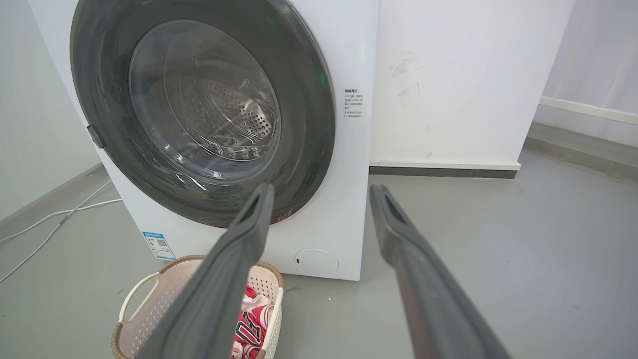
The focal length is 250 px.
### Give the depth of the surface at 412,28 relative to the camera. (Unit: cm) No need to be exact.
82cm.

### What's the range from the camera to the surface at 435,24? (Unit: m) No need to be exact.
0.80m from the camera.

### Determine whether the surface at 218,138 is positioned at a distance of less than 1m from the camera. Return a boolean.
true

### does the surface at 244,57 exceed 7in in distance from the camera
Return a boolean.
true

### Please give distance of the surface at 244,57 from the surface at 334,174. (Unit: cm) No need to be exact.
approx 26cm

